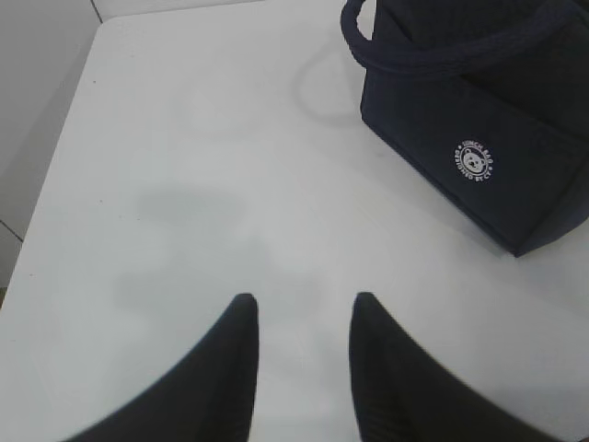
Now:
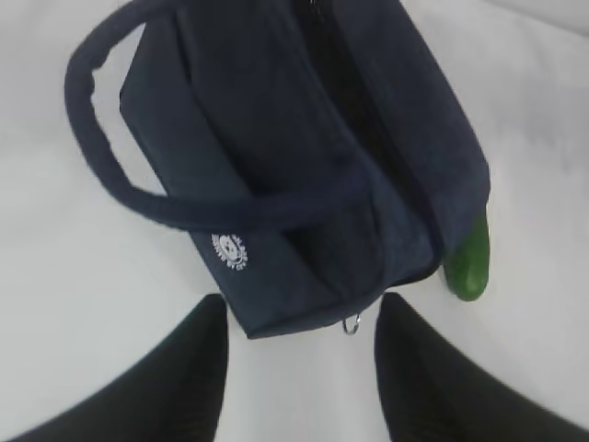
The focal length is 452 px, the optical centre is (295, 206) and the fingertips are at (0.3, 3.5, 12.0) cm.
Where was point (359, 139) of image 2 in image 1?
out of view
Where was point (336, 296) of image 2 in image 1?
[585, 142]
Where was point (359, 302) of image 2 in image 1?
out of view
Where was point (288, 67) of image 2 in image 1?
out of view
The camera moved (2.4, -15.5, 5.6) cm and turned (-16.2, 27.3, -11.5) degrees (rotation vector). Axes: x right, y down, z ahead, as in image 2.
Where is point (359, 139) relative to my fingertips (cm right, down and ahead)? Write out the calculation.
Match in image 1: out of view, so can't triangulate
Depth ≈ 21.9 cm
Right of the camera = (x − centre x) × depth ÷ focal length = (359 − 295) × 21.9 ÷ 452 = 3.1 cm
Down from the camera = (y − centre y) × depth ÷ focal length = (139 − 206) × 21.9 ÷ 452 = -3.2 cm
Offset = (right, down, depth) − fingertips = (3.1, -3.2, 21.9) − (0.3, 3.5, 12.0) = (2.8, -6.7, 9.9) cm
Would the fingertips close on that exact spot? no
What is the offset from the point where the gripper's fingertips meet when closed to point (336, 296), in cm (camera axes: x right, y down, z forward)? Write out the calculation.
Match in image 1: (585, 142)
Lens distortion: small
With the camera's turn undone = (585, 142) rotated by (16.2, -27.3, 11.5) degrees = (364, 59)
Parallax in y = 59 − 296 = -237 px
Pixels from centre = 59 − 206 = -147 px
Depth = (focal length × move down − pixels from centre × move ahead) ÷ parallax = (452 × (-15.5) − (-147) × 5.6) ÷ (-237) = (-7006 − (-823.2)) ÷ (-237) = -6182.8 ÷ (-237) = 26.1 cm
Right of the camera = (x − centre x) × depth ÷ focal length = (336 − 295) × 26.1 ÷ 452 = 2.4 cm
Down from the camera = (y − centre y) × depth ÷ focal length = (296 − 206) × 26.1 ÷ 452 = 5.2 cm
Offset = (right, down, depth) − fingertips = (2.4, 5.2, 26.1) − (0.3, 3.5, 12.0) = (2.1, 1.7, 14.1) cm
Would the fingertips close on that exact spot? no
